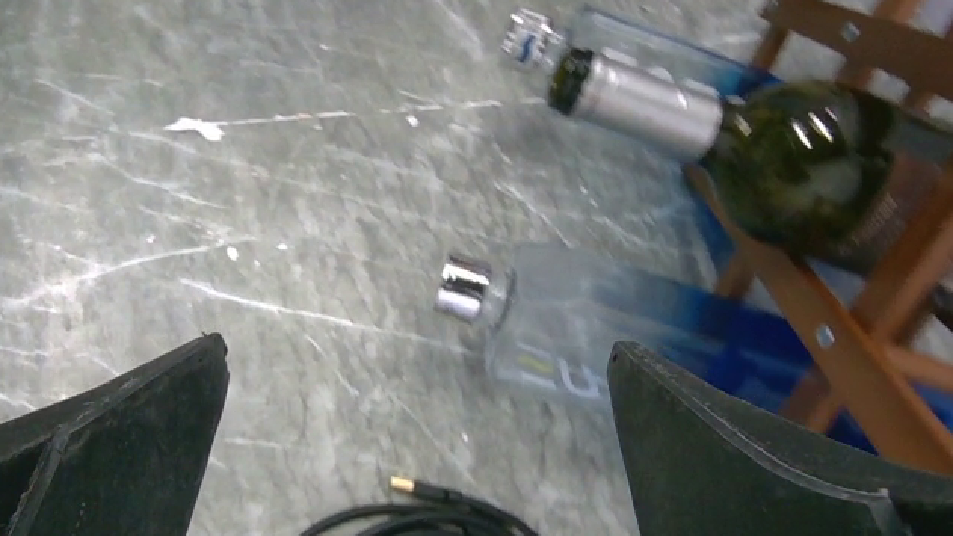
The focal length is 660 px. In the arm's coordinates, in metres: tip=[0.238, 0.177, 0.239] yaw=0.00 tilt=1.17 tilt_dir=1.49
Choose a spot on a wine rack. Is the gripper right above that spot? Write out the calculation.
Wine rack: at (857, 337)
Spot straight below the gripper: (357, 423)
Gap right in the image ≈ 0.176 m
Gap up in the image ≈ 0.023 m
Image right, in the arm's axes = (cos(yaw), sin(yaw)) = (cos(0.00), sin(0.00)) = (1.000, 0.000)
Image up, in the arm's axes = (-sin(yaw), cos(yaw)) = (0.000, 1.000)
Move = gap right · image right + gap up · image up = 0.176 · (1.000, 0.000) + 0.023 · (0.000, 1.000) = (0.176, 0.023) m
Target = tip + move = (0.238, 0.177) + (0.176, 0.023) = (0.414, 0.200) m
Distance to move = √(0.176² + 0.023²) = 0.177 m
Lined up (within 0.02 m)? 0.177 ≥ 0.02, so no
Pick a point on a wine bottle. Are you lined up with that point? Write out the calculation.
Wine bottle: at (820, 159)
Spot straight below the gripper: (357, 423)
Gap right in the image ≈ 0.174 m
Gap up in the image ≈ 0.096 m
Image right, in the arm's axes = (cos(yaw), sin(yaw)) = (cos(0.00), sin(0.00)) = (1.000, 0.000)
Image up, in the arm's axes = (-sin(yaw), cos(yaw)) = (0.000, 1.000)
Move = gap right · image right + gap up · image up = 0.174 · (1.000, 0.000) + 0.096 · (0.000, 1.000) = (0.174, 0.096) m
Target = tip + move = (0.238, 0.177) + (0.174, 0.096) = (0.412, 0.273) m
Distance to move = √(0.174² + 0.096²) = 0.199 m
Lined up (within 0.02 m)? 0.199 ≥ 0.02, so no
